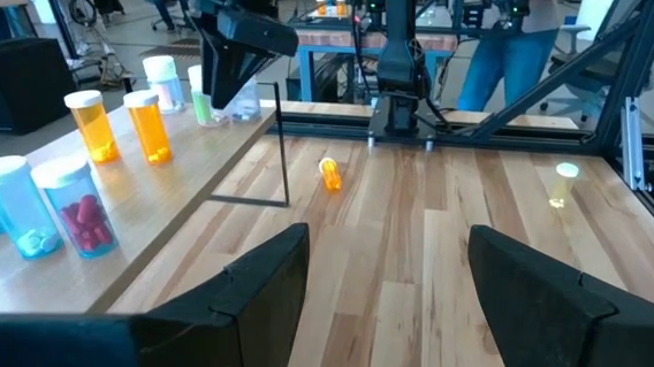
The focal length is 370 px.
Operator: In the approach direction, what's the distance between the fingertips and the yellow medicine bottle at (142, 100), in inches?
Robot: 8.8 in
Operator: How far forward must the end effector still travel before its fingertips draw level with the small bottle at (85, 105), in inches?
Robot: 8.8 in
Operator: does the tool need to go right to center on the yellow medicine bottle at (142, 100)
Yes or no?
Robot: no
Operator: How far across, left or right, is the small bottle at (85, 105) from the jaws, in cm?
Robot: 25.0 cm to the left
